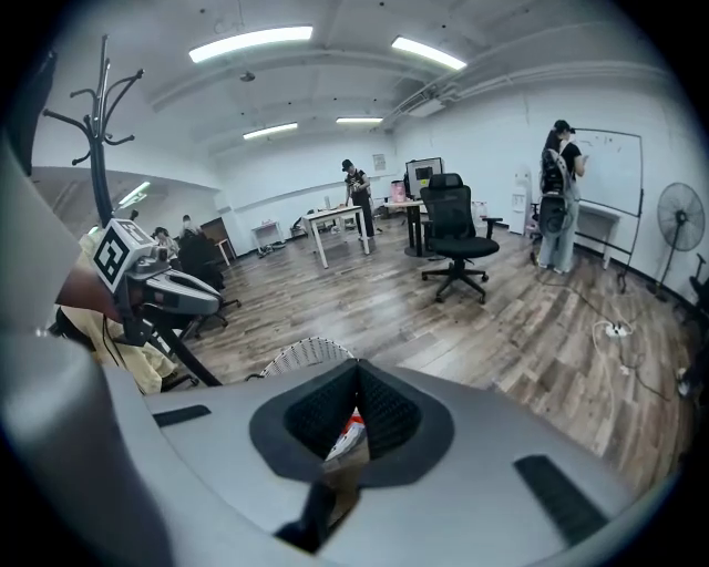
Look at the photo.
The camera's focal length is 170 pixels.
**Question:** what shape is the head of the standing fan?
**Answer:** round

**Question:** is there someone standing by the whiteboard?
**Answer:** yes, there is

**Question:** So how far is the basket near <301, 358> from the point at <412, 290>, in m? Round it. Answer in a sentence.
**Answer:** The vector from the basket near <301, 358> to the point at <412, 290> has a length of 1.2m.

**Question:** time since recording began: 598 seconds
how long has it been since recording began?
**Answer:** it's been 598 seconds since recording began.

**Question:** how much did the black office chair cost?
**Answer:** can't tell from the photo

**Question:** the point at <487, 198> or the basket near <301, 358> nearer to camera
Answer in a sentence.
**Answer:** Comparing the point at <487, 198> and the basket near <301, 358>, the smaller distance from the camera belongs to the basket near <301, 358>.

